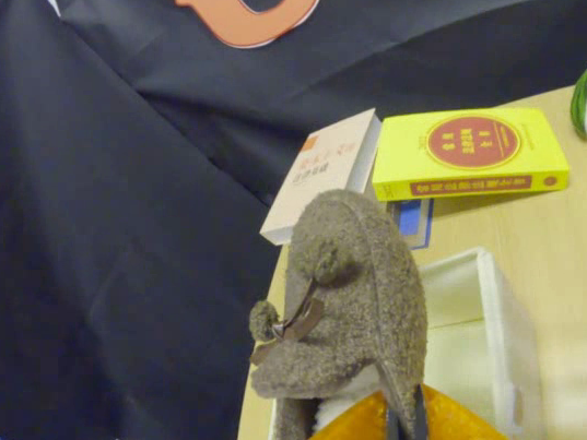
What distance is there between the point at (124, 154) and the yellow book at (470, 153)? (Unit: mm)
881 mm
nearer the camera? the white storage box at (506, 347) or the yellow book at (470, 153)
the white storage box
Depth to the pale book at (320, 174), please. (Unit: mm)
569 mm
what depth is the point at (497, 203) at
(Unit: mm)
414 mm
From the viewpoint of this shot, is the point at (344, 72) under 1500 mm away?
yep
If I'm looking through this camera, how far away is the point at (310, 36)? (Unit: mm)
714 mm
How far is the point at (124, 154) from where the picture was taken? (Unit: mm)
899 mm
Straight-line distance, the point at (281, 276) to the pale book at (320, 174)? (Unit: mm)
219 mm
